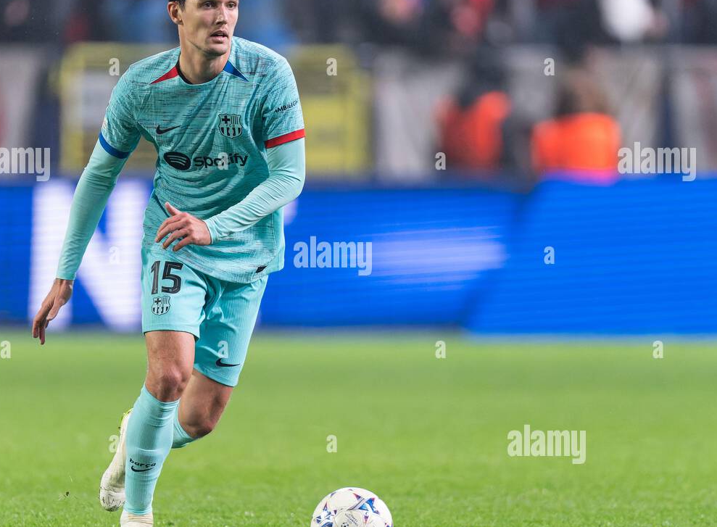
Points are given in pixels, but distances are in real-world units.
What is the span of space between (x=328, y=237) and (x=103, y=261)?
2.03m

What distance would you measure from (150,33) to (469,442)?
348 inches

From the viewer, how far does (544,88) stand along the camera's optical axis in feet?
55.2

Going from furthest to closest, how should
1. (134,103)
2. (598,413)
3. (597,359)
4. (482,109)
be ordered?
(482,109) → (597,359) → (598,413) → (134,103)

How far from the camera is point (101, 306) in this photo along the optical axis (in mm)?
14437

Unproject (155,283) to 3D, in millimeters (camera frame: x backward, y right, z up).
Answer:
(-5743, -730, -70)

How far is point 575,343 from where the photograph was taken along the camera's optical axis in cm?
1458

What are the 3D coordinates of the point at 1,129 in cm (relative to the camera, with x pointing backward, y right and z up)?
(-1623, -363, 136)

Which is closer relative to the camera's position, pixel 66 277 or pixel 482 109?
pixel 66 277

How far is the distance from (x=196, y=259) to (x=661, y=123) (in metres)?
11.6

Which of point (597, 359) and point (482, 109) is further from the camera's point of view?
point (482, 109)

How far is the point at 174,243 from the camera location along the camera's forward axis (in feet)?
17.9

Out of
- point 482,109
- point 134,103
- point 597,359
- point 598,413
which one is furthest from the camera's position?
point 482,109

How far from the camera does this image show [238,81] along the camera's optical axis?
5.84m

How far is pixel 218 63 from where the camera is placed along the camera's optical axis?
5.80 metres

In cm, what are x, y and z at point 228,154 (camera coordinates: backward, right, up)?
(-589, -48, 40)

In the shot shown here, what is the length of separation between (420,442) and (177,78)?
3.96 metres

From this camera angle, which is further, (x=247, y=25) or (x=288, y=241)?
(x=247, y=25)

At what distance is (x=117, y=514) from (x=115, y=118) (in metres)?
1.81

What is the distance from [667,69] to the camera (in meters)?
16.6

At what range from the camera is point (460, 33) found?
1723 centimetres

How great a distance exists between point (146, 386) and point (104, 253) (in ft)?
27.9

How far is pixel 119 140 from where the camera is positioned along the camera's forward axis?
19.3ft
